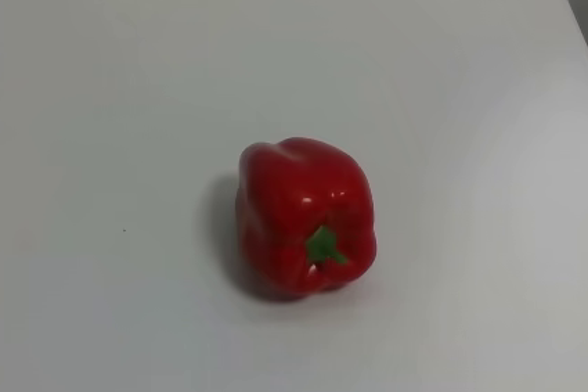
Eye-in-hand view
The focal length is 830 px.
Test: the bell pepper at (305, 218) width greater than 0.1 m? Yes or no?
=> No.
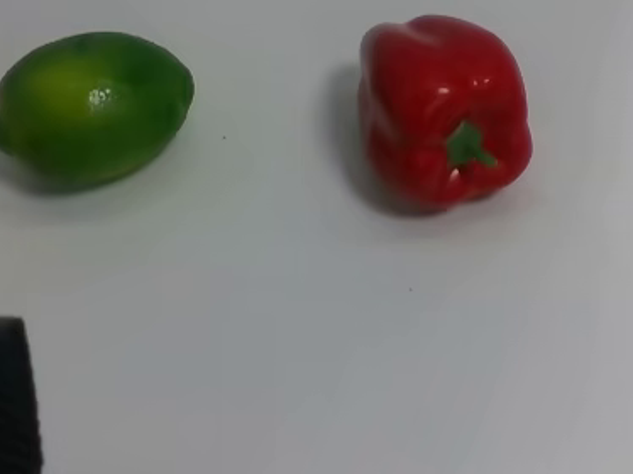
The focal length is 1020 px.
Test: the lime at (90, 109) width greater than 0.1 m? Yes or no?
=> No.
